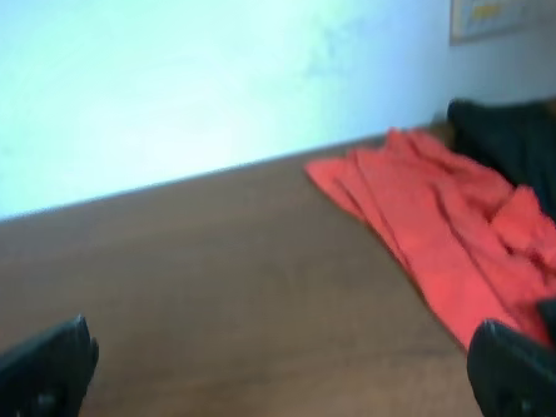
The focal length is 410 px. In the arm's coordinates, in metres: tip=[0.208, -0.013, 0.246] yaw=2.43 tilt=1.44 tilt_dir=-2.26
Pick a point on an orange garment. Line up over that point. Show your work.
Orange garment: pixel (466, 231)
Where the gripper would land: below the image
Offset right in the image ≈ 0.158 m
Offset up in the image ≈ 0.289 m
Image right, in the arm's axes = (cos(yaw), sin(yaw)) = (cos(2.43), sin(2.43)) = (-0.757, 0.653)
Image up, in the arm's axes = (-sin(yaw), cos(yaw)) = (-0.653, -0.757)
Move = offset right · image right + offset up · image up = 0.158 · (-0.757, 0.653) + 0.289 · (-0.653, -0.757) = (-0.308, -0.116) m
Goal = tip + move = (0.208, -0.013) + (-0.308, -0.116) = (-0.100, -0.129) m
Length of the move = √((-0.308)² + (-0.116)²) = 0.329 m
Lined up to begin with (within 0.02 m)? 0.329 ≥ 0.02, so no
